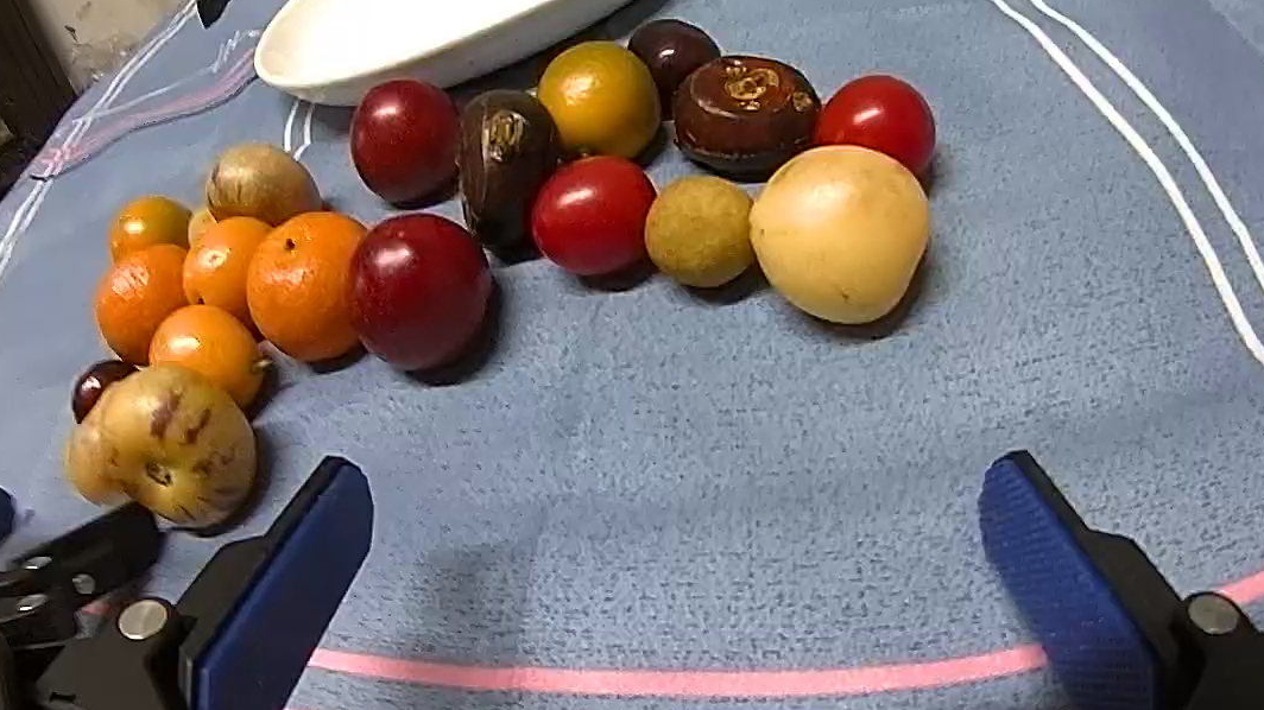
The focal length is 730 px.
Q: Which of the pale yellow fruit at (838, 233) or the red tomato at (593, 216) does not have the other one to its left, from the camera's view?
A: The red tomato.
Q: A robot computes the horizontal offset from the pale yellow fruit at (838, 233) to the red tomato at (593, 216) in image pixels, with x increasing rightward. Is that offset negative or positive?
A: Negative.
